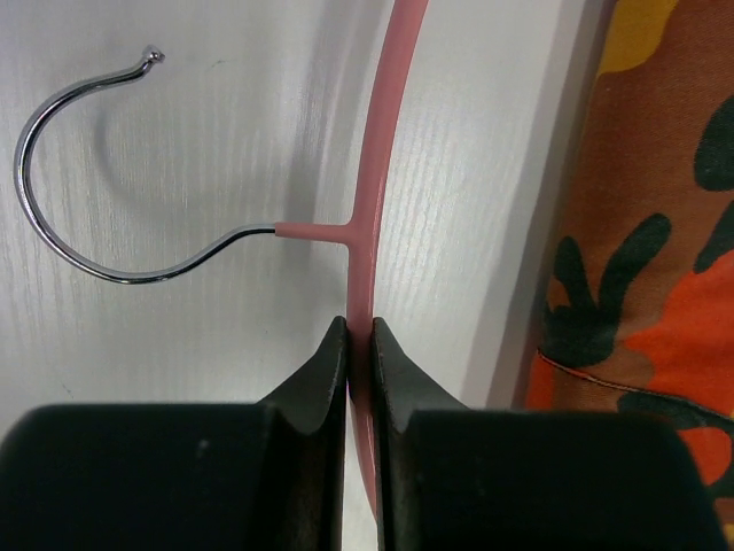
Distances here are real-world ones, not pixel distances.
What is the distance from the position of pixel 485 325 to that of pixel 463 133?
3.02 inches

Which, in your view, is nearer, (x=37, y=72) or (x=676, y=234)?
(x=37, y=72)

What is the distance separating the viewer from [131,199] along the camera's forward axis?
0.129 meters

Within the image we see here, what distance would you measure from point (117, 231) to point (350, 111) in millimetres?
78

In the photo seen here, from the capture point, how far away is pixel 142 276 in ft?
0.451

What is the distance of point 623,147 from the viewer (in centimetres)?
14.5

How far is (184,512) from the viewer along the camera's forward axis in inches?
1.17

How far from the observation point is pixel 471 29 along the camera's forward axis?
0.141 m

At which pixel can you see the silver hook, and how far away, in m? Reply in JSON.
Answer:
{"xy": [68, 251], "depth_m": 0.129}

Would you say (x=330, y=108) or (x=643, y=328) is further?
(x=643, y=328)

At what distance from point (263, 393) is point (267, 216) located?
0.065 metres

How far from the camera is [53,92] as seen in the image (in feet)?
0.377

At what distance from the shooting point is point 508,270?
0.582 feet

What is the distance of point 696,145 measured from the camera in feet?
0.451

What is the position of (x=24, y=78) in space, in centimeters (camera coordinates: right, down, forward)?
(-8.7, -5.0, 11.2)

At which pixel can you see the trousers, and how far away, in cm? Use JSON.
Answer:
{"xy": [642, 230], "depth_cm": 14.8}

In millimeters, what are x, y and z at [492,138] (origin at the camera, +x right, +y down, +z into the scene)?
(43, -48, 156)
